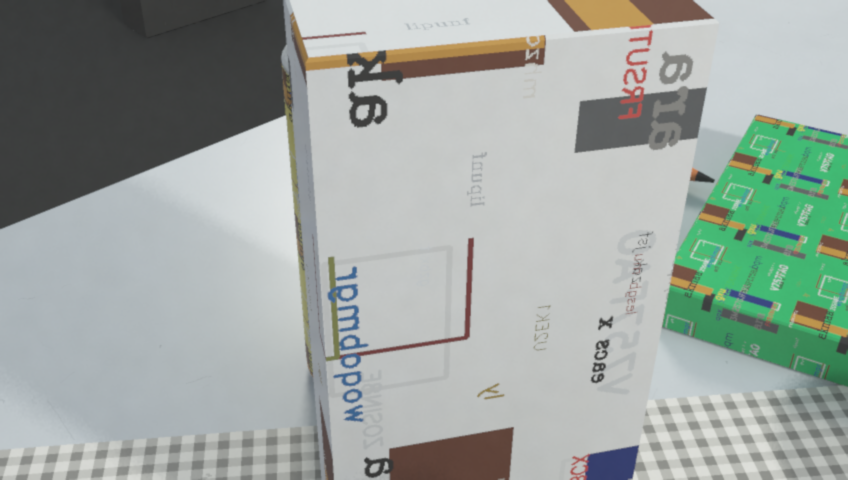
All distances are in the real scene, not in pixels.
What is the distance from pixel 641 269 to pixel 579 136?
47mm

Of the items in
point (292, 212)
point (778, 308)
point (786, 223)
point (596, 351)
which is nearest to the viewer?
point (596, 351)

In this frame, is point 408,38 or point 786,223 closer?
point 408,38

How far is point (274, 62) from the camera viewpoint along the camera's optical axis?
6.651 ft

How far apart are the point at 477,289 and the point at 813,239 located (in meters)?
0.229

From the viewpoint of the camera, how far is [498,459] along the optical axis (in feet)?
0.936

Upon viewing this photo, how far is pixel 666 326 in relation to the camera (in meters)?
0.401

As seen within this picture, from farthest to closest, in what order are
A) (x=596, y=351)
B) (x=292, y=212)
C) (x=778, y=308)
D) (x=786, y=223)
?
1. (x=292, y=212)
2. (x=786, y=223)
3. (x=778, y=308)
4. (x=596, y=351)

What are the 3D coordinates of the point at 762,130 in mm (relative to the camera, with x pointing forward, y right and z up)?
(494, 168, 54)

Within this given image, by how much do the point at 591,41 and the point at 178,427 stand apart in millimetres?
219

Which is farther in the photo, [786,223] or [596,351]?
[786,223]

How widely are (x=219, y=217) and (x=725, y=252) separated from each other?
0.228 meters

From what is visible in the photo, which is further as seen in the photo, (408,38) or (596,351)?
(596,351)

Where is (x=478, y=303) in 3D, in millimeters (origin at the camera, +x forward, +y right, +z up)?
(249, 14, -16)

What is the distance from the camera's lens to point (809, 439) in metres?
0.354

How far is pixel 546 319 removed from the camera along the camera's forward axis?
0.258 m

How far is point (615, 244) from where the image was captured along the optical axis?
24.9cm

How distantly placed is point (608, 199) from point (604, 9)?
0.149ft

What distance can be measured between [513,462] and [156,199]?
0.852 ft

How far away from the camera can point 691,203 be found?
18.85 inches

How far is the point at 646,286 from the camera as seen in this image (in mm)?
260

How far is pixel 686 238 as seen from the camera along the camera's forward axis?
418 millimetres

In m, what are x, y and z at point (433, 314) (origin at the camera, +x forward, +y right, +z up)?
(0.248, 0.002, -0.019)
